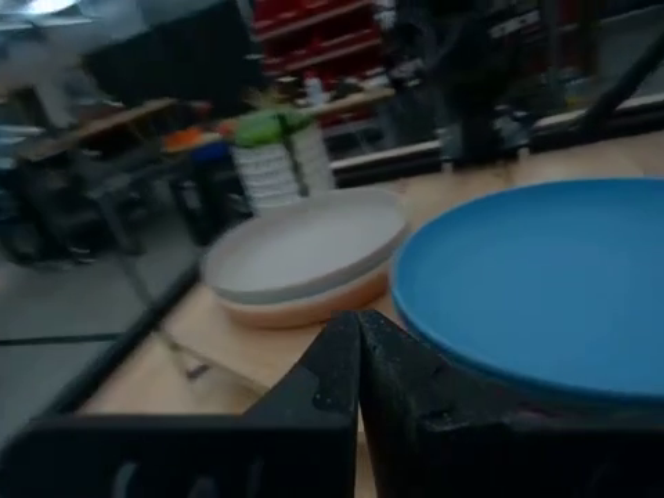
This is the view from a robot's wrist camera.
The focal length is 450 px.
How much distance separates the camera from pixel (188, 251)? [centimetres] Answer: Somewhere near 338 cm.
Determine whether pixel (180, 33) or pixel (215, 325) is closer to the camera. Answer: That's pixel (215, 325).
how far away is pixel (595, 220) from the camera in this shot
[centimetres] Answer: Its depth is about 28 cm.
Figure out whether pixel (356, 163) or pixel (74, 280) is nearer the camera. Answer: The nearer one is pixel (356, 163).
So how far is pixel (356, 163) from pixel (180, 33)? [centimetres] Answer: I'd say 409 cm.
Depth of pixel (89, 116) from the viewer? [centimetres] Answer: It's 405 cm away.
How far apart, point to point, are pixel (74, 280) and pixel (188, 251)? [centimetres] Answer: 103 cm or so.
